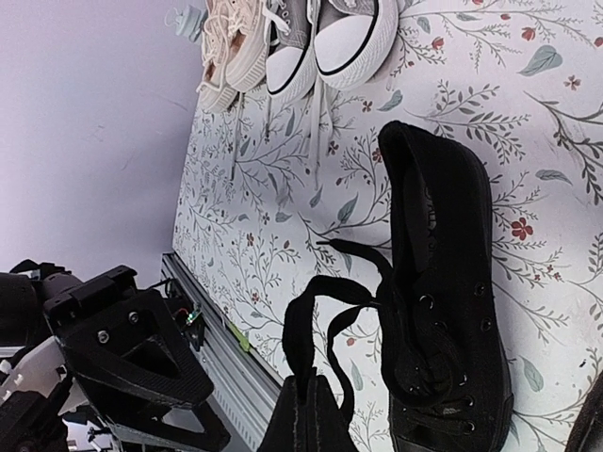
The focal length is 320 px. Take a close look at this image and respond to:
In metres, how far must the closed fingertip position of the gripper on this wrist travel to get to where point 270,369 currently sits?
0.32

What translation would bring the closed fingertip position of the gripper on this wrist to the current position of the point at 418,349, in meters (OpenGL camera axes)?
(0.064, -0.019, -0.072)

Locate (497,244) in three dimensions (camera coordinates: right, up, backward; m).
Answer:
(0.126, -0.013, -0.181)

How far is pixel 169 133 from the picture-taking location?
702 mm

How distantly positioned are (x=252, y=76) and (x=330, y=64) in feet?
0.60

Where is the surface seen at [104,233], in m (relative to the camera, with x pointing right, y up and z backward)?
(-0.472, -0.021, -0.663)

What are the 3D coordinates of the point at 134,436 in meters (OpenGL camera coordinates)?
(-0.099, -0.124, -0.141)

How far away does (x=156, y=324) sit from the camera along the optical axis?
15.2 centimetres

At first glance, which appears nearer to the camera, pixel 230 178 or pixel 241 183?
pixel 241 183

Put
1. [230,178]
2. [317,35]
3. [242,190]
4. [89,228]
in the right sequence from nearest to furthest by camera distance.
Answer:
1. [317,35]
2. [242,190]
3. [230,178]
4. [89,228]

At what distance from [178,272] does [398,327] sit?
0.60 metres

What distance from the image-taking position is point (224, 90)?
45.7cm

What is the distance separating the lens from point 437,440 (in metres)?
0.15

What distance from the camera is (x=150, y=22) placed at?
586 mm

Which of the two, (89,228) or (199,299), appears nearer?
(199,299)

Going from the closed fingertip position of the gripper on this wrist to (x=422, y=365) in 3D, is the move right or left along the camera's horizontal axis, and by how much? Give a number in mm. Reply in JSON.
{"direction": "right", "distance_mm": 68}

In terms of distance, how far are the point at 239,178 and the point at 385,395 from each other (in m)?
0.34

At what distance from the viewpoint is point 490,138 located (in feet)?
0.61

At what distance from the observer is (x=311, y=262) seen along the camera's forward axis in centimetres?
32.3

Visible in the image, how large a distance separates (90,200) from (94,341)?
0.64 m

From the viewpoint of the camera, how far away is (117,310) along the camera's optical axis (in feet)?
0.49

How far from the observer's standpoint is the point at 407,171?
18.3 centimetres

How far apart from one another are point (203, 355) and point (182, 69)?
63.4 centimetres

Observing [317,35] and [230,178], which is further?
[230,178]

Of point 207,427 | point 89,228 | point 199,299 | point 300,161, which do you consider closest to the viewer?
point 207,427

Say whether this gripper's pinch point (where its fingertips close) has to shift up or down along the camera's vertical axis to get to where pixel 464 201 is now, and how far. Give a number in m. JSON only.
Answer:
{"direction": "up", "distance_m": 0.064}

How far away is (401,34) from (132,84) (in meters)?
0.62
